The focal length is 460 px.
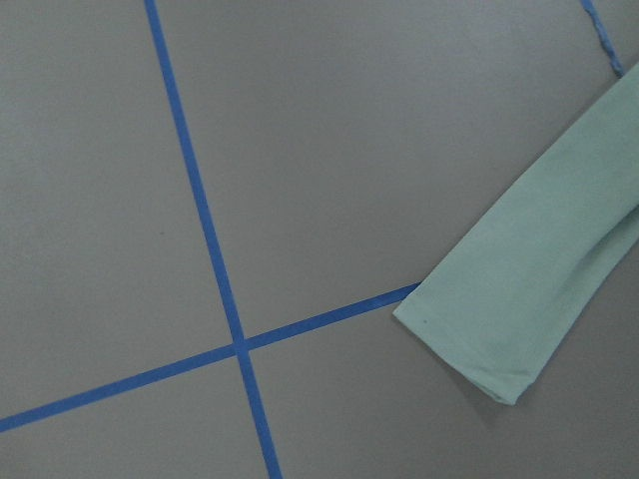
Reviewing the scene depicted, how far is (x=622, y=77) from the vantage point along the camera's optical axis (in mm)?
424

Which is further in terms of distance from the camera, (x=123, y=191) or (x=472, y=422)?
(x=123, y=191)

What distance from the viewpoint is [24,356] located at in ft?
1.247

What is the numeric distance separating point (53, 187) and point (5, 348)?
0.462ft

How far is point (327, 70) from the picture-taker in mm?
427

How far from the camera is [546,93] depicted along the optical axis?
42.4cm

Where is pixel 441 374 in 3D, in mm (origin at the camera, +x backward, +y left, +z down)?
(-380, -100, 108)

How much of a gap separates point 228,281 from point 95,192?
14.2 centimetres

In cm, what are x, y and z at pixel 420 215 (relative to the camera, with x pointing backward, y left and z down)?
(-40.3, -8.8, -2.4)

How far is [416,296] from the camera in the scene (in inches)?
15.21

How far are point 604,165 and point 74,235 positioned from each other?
46.4cm

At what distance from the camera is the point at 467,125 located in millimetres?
418

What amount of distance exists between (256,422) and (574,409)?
25.8 centimetres

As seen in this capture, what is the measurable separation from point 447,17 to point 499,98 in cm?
9.3

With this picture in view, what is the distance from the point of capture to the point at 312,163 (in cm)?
41.1

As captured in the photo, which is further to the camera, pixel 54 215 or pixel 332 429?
pixel 54 215

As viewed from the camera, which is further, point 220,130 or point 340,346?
point 220,130

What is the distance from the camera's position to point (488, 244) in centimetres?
39.6

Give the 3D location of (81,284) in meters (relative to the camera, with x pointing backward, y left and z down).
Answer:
(-0.391, 0.201, 0.036)

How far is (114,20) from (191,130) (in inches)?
5.29

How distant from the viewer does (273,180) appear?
0.408m
